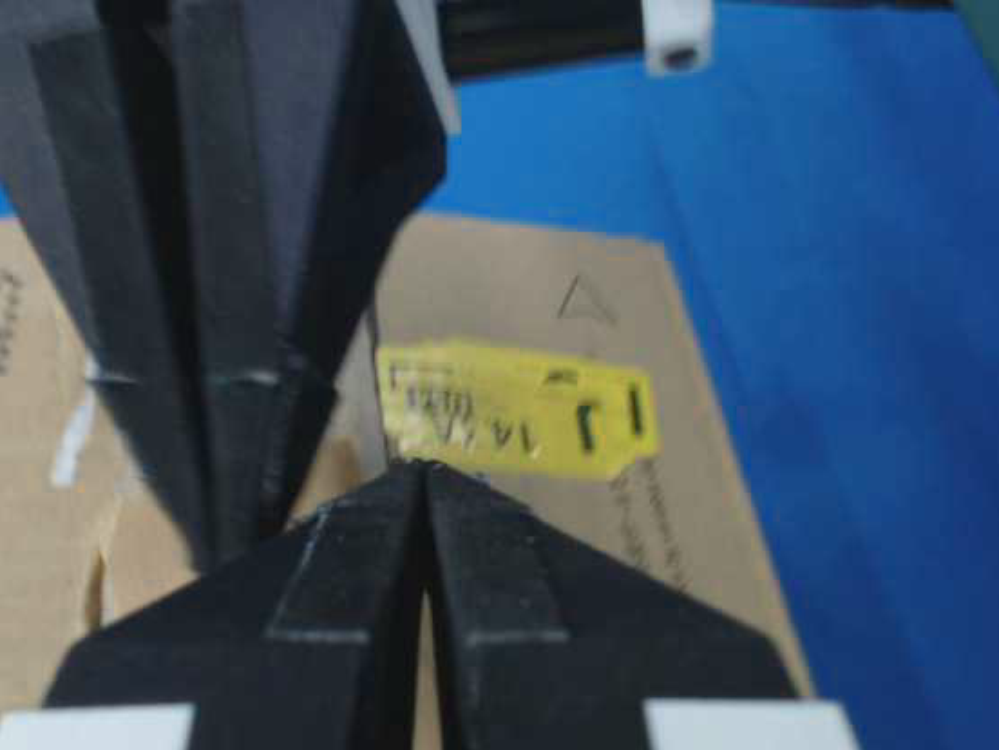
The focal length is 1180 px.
1. Guess the length of the yellow sticker. [millimetres]
61 millimetres.
